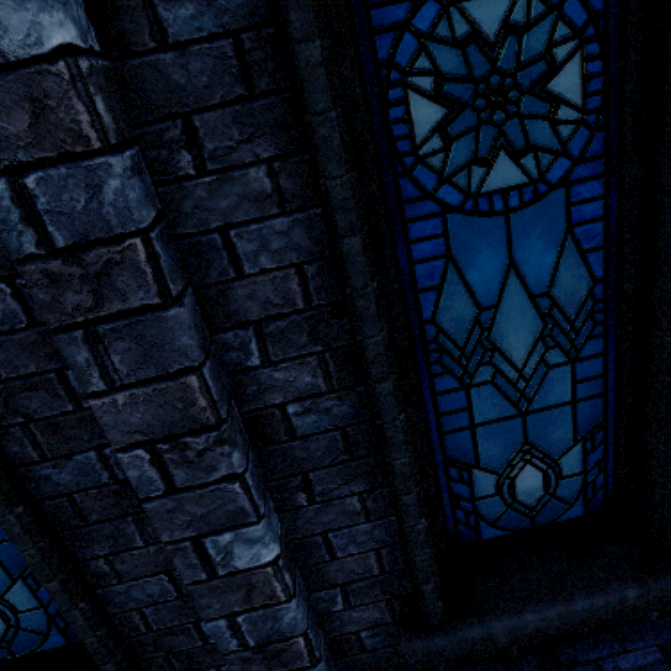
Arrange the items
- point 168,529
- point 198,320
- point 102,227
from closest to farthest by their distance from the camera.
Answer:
point 102,227, point 198,320, point 168,529

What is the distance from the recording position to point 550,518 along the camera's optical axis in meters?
3.11

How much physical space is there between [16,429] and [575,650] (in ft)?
10.5

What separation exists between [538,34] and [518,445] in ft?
6.04

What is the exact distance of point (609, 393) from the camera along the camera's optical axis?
2795 mm

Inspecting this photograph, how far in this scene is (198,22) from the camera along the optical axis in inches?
73.9

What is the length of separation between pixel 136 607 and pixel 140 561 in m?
0.31

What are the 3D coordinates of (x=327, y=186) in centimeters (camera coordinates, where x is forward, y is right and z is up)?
(199, -2, 49)

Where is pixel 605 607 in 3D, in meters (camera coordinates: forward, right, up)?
(2.84, 1.45, -1.46)

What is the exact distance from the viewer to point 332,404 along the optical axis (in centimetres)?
244

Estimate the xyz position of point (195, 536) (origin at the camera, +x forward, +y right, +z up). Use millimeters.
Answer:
(2327, -566, -832)

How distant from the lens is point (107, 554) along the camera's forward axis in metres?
2.67

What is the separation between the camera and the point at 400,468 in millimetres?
2450

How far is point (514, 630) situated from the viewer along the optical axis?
2.86 m

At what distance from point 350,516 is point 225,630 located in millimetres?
764

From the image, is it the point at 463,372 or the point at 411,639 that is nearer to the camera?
the point at 463,372

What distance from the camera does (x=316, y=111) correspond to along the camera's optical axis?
6.16ft

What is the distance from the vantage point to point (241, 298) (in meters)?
2.23

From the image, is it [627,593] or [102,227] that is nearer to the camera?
[102,227]

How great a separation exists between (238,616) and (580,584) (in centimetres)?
182

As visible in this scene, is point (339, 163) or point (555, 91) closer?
point (339, 163)

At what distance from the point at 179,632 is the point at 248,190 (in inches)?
89.5

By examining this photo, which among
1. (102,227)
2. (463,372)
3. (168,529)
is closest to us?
(102,227)
